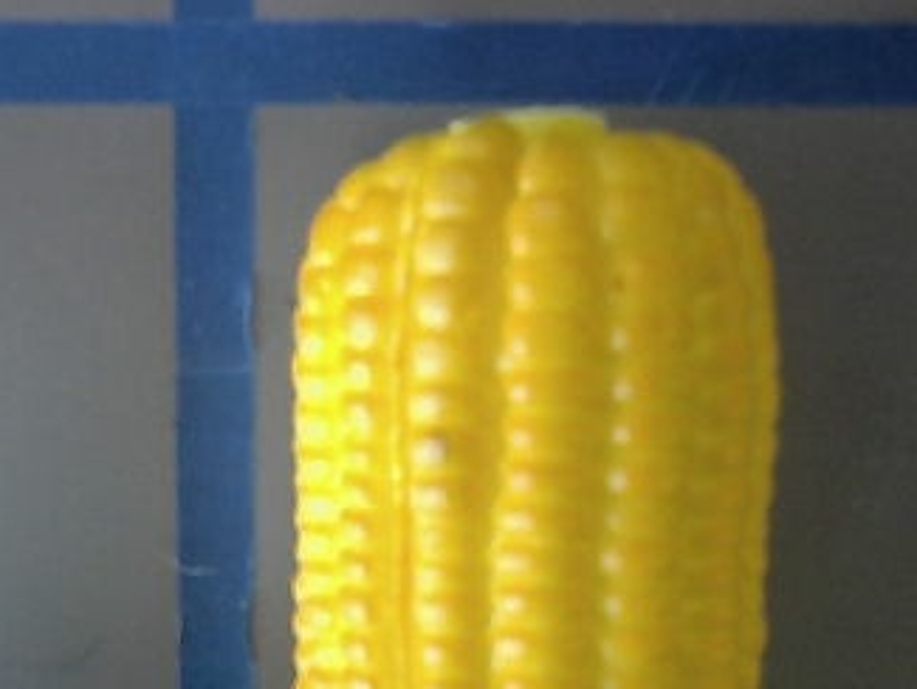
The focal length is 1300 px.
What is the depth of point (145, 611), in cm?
16.8
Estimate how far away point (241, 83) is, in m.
0.160
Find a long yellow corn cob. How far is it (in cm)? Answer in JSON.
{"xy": [537, 368], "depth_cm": 11.9}
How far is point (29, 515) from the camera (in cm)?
16.7
